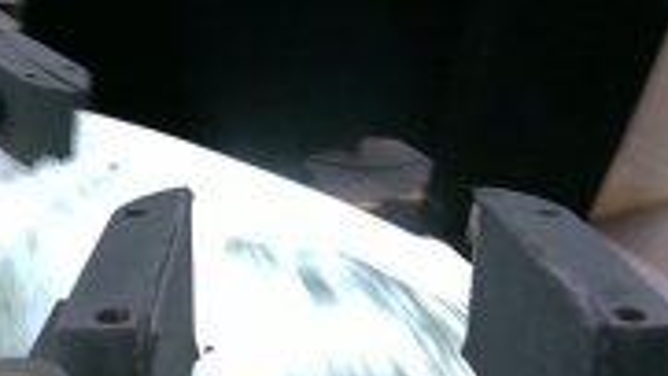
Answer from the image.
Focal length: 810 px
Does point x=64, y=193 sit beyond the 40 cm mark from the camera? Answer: no
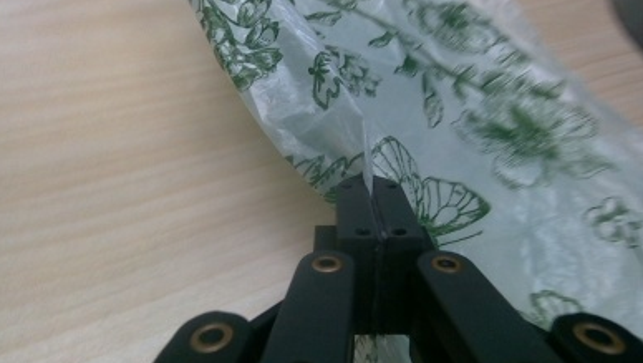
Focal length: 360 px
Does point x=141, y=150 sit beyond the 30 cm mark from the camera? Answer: no
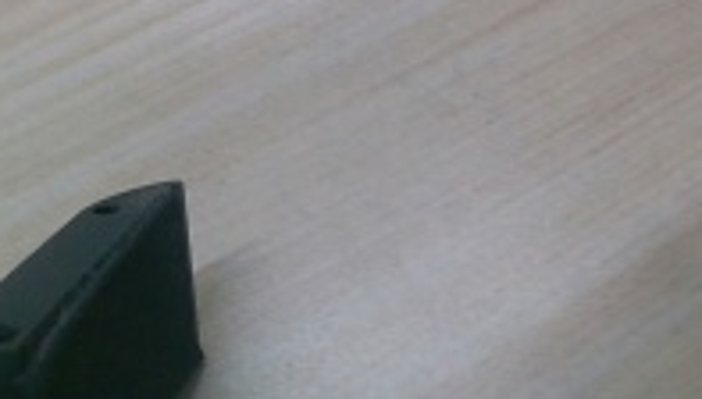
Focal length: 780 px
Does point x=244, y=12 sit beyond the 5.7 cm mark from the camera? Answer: yes
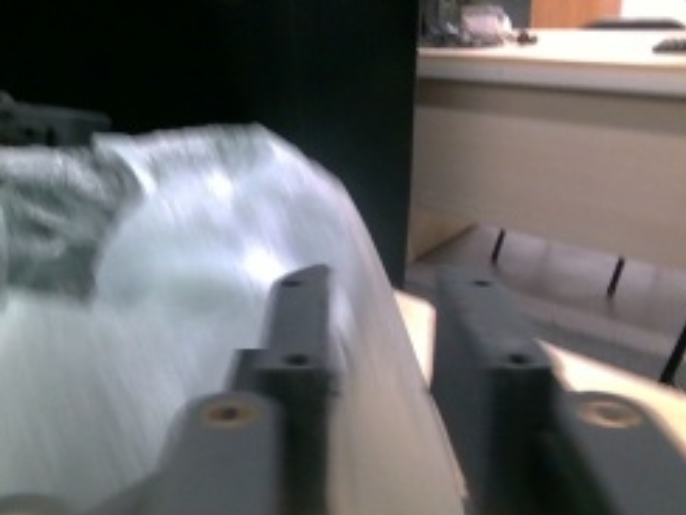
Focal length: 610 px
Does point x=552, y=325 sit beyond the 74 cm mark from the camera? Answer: yes
